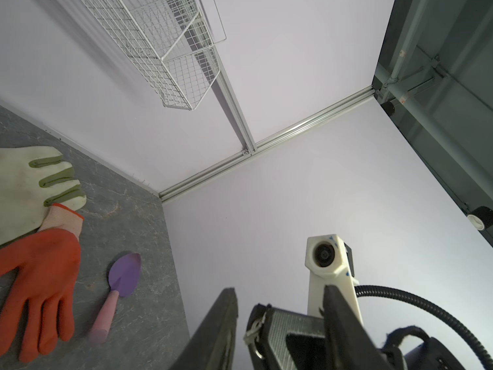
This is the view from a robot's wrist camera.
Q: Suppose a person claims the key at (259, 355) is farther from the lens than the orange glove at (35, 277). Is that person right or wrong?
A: wrong
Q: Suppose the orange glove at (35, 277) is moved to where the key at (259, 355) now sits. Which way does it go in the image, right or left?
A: right
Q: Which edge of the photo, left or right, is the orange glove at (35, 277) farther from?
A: right
